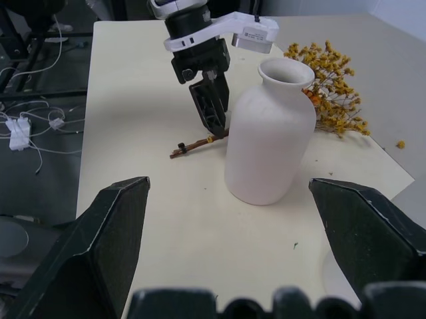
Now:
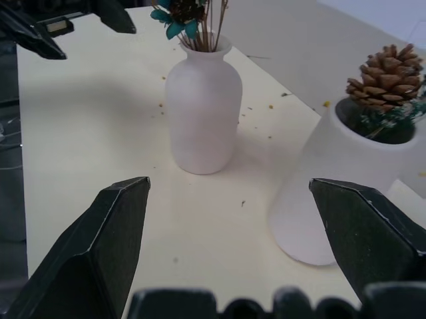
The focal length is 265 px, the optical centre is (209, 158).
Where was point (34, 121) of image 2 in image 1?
[96, 122]
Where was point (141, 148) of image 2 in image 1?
[193, 165]
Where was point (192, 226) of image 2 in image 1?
[235, 261]
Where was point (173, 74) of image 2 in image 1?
[242, 98]
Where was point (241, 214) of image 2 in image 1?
[290, 258]
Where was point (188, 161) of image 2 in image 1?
[240, 188]
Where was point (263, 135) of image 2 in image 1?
[324, 170]
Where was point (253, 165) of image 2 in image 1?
[310, 203]
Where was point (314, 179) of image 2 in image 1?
on the gripper
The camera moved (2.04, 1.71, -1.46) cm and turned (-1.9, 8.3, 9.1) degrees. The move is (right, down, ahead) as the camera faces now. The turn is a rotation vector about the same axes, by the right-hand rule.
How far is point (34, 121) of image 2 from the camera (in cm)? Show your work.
Same point in image 1: (96, 122)
Lens distortion: small
Corrected for the turn = (96, 122) rotated by (1.9, -8.3, -9.1) degrees = (41, 133)
Shift in y = 133 - 121 = 12 px
Pixels from centre = 133 - 158 = -25 px
Depth = (focal length * move down - pixels from centre * move ahead) / shift = (265 * 1.71 - (-25) * (-1.46)) / 12 = (453.15 - 36.5) / 12 = 416.65 / 12 = 34.7 cm
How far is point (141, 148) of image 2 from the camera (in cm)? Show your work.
Same point in image 1: (193, 165)
Lens distortion: small
Corrected for the turn = (193, 165) rotated by (1.9, -8.3, -9.1) degrees = (155, 162)
Shift in x = 155 - 141 = 14 px
Pixels from centre = 155 - 209 = -54 px
Depth = (focal length * move right - pixels from centre * move ahead) / shift = (265 * 2.04 - (-54) * (-1.46)) / 14 = (540.6 - 78.84) / 14 = 461.76 / 14 = 33.0 cm
